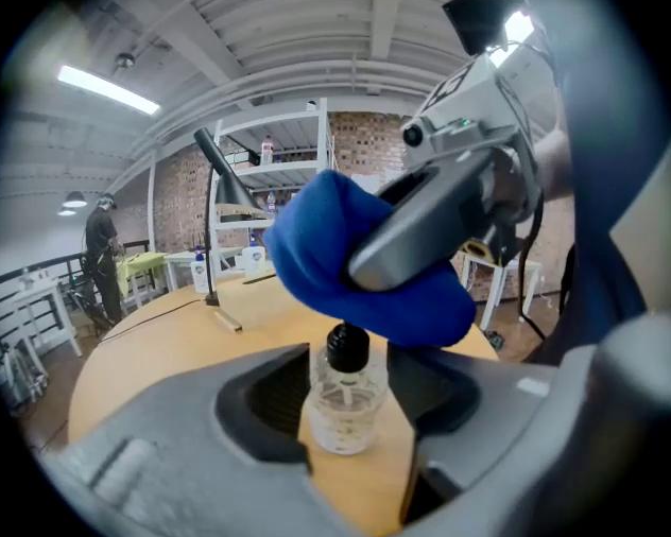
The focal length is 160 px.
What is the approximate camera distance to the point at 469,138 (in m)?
0.071

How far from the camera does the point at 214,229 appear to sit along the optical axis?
3.771 ft

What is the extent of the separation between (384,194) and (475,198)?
0.235 feet

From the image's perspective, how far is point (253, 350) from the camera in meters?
0.255

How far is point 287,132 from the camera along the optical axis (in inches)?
43.87

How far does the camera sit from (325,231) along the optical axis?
7.2 cm

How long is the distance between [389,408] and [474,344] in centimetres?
22.5

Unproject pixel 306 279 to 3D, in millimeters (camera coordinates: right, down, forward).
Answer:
(-15, 6, 79)

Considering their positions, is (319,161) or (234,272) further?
(234,272)

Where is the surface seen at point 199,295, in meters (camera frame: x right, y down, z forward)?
(-0.469, 0.095, 0.456)

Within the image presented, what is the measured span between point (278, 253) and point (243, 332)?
1.021ft

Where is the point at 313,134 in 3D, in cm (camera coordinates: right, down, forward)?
(-20.9, -121.1, 117.9)

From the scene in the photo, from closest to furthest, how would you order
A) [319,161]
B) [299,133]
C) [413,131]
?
[413,131] < [319,161] < [299,133]

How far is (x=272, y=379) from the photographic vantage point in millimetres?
44

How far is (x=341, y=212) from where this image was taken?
0.073 metres

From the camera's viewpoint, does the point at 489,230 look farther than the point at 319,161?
No

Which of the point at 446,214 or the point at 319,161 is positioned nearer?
the point at 446,214

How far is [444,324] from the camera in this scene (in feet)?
0.264

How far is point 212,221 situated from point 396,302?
1.549 meters

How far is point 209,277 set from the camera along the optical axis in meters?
0.408

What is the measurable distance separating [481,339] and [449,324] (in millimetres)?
313

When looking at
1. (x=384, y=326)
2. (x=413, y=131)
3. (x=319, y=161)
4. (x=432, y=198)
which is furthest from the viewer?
(x=319, y=161)
